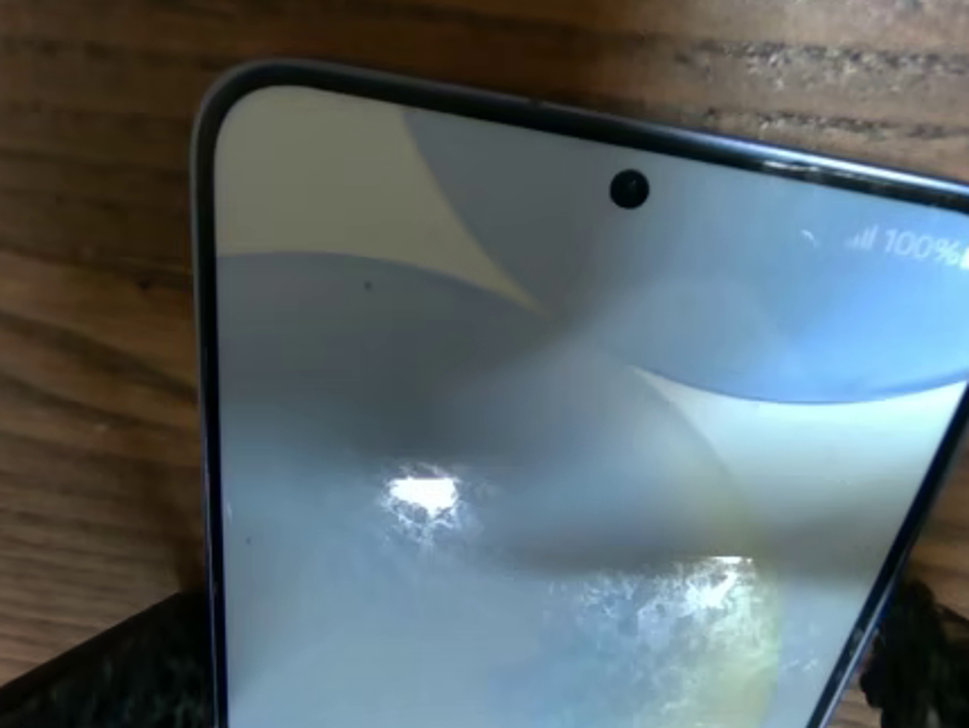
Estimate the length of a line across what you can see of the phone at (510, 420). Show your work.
Actual size: about 8.1 cm
Opposite edges: (206, 420), (967, 420)
Apparent size = 967 - 206 = 761 px
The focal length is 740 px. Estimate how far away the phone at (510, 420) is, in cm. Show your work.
Distance = focal length * actual size / apparent size = 740 * 8.1 / 761 = 7.9 cm
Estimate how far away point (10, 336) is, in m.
0.080
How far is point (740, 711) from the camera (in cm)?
9.4
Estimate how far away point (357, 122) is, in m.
0.066
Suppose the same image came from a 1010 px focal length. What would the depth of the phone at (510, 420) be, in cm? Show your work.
Distance = focal length * actual size / apparent size = 1010 * 8.1 / 761 = 10.8 cm
